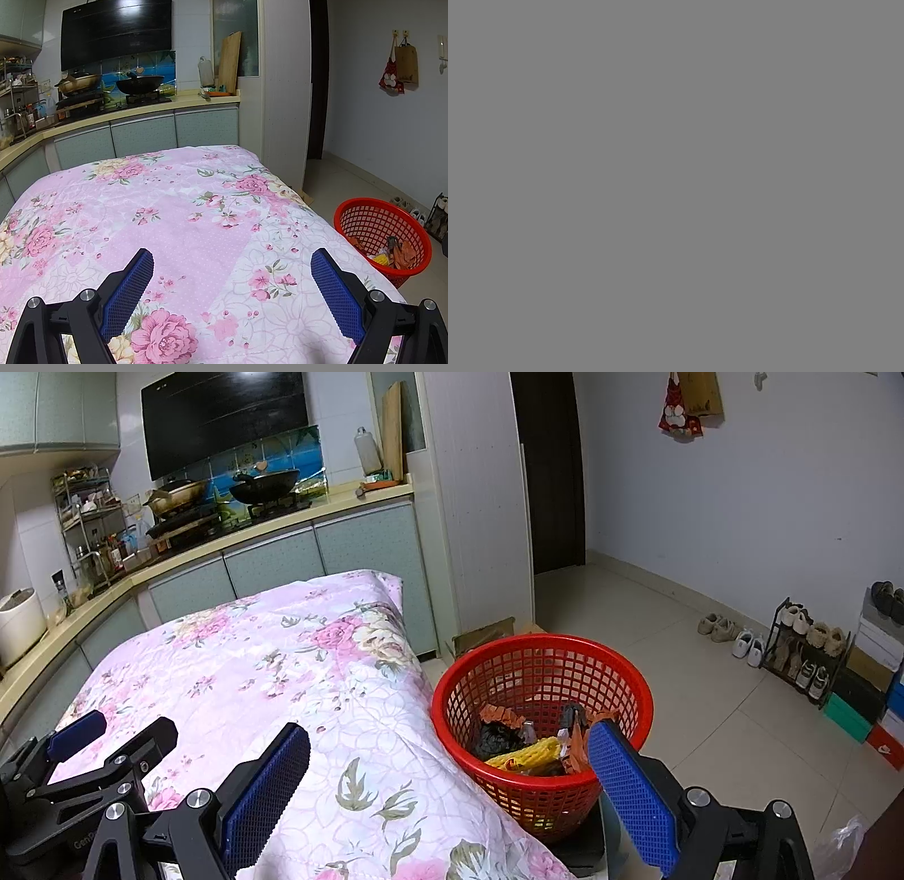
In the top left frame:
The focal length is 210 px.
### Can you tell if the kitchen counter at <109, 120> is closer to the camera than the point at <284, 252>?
no

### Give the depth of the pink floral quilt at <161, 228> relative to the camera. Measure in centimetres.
About 29.9 centimetres.

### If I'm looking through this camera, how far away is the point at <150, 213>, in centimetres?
33.4 centimetres or so.

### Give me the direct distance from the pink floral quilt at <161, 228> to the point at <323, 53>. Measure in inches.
Straight line: 97.2 inches.

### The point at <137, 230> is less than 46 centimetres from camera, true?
yes

